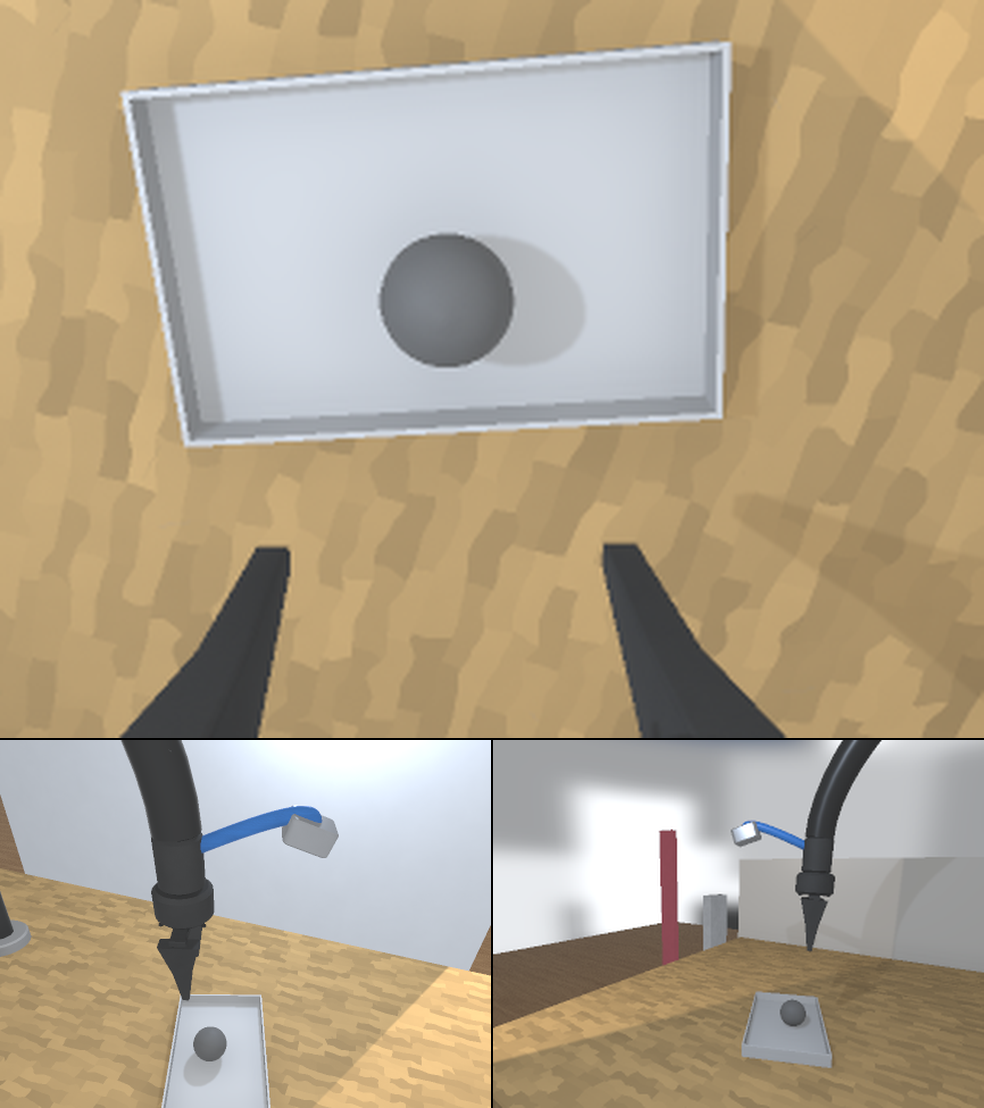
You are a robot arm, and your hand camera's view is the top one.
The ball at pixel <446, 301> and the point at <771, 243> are 0.117 m apart.
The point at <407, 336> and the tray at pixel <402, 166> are 0.060 m apart.
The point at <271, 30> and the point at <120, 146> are 0.065 m apart.
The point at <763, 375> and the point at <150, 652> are 0.262 m apart.
